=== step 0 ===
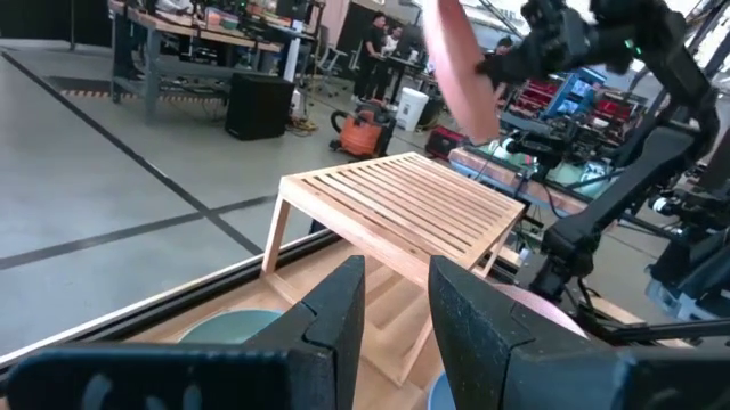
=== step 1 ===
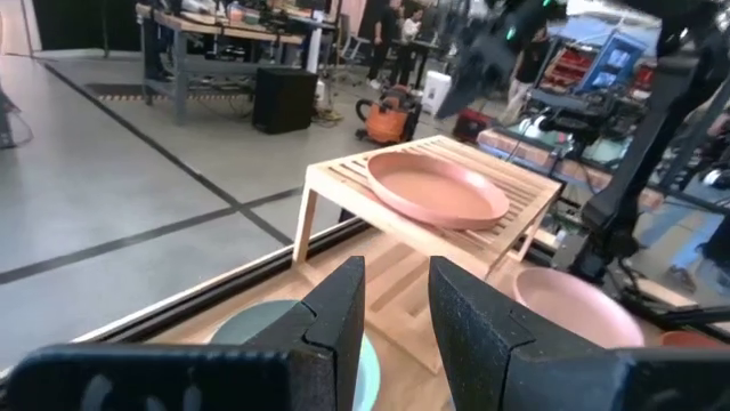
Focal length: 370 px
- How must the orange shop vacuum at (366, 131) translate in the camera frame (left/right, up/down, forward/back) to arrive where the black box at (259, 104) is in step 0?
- 0.985 meters to the left, then 0.206 meters up, then 0.236 meters back.
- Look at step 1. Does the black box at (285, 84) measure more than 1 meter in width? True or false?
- False.
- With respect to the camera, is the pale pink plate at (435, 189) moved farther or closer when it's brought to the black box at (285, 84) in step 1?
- Farther.
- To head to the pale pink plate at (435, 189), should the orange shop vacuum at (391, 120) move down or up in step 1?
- Down.
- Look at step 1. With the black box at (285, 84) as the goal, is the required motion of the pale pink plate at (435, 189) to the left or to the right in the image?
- Left.
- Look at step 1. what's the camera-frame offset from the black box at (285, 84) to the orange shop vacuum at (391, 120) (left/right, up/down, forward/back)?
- 0.982 meters to the right, then 0.272 meters down, then 0.222 meters forward.
